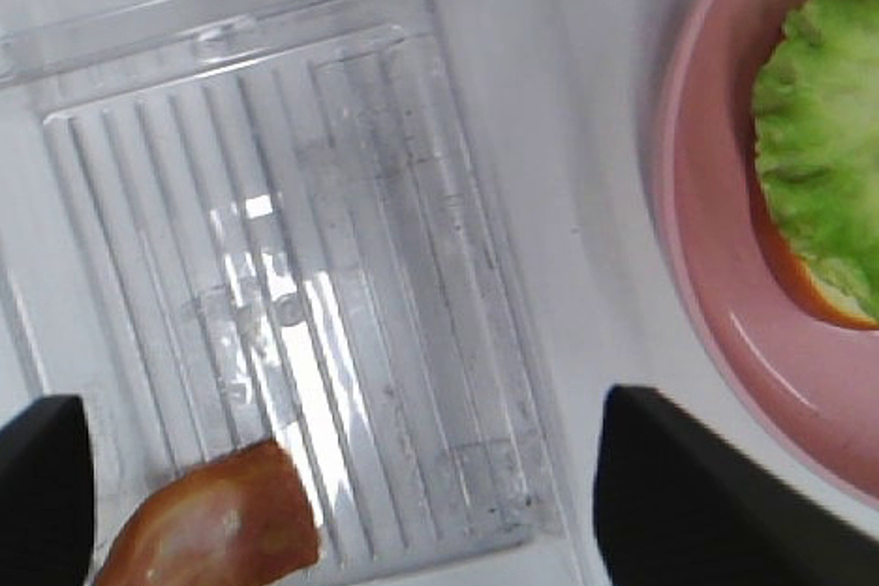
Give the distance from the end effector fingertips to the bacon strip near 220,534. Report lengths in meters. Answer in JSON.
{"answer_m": 0.194}

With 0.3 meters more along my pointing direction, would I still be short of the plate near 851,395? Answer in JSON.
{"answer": false}

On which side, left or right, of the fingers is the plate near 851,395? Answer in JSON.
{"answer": "right"}

